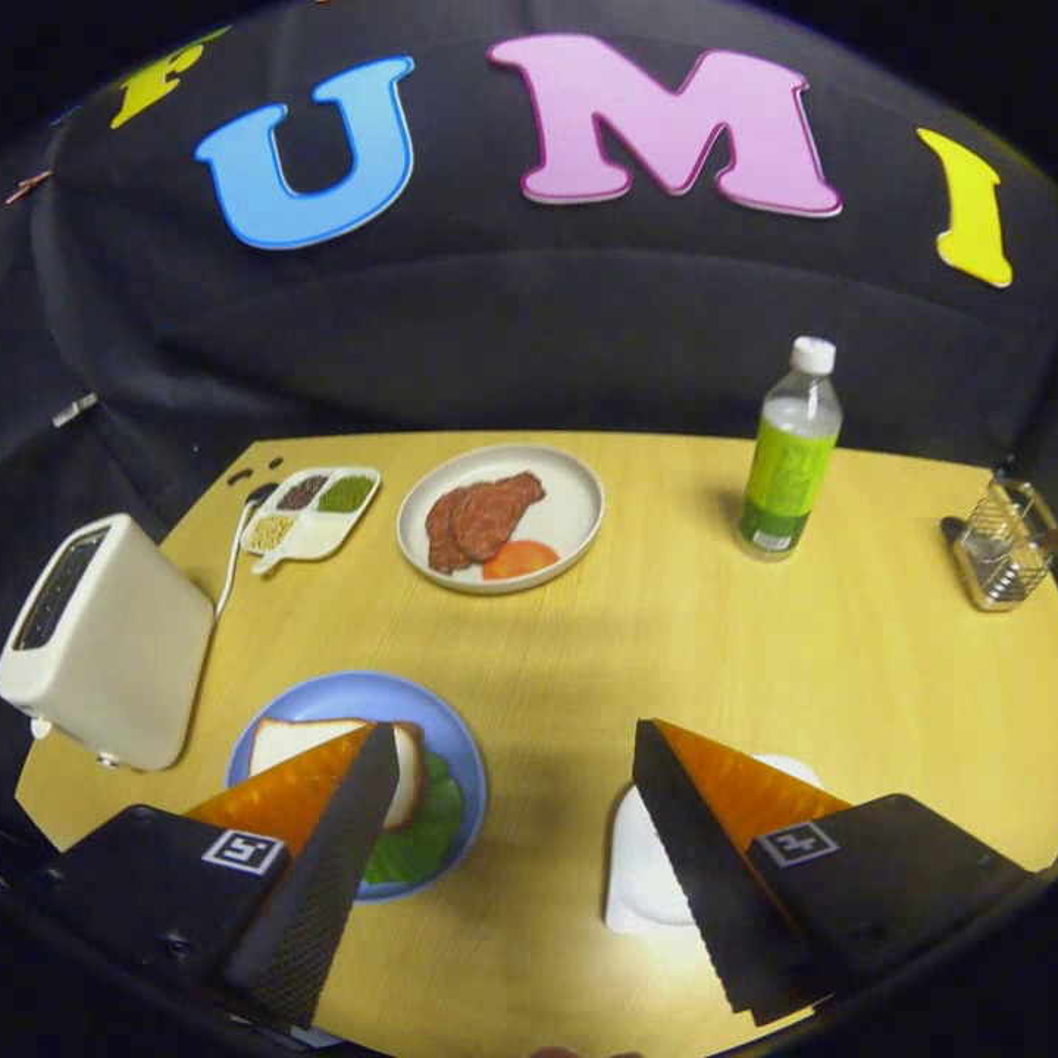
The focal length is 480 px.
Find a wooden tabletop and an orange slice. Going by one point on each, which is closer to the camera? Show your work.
Wooden tabletop: at (684, 647), depth ≈ 34.5 cm
Orange slice: at (519, 559), depth ≈ 42.5 cm
Compare the depths: 34.5 < 42.5
Answer: wooden tabletop
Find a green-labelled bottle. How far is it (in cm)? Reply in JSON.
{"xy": [791, 450], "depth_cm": 30.8}
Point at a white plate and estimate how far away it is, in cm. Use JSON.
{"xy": [565, 515], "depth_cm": 46.7}
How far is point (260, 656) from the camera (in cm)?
39.0
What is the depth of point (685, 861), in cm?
8.9
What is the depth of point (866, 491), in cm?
45.4
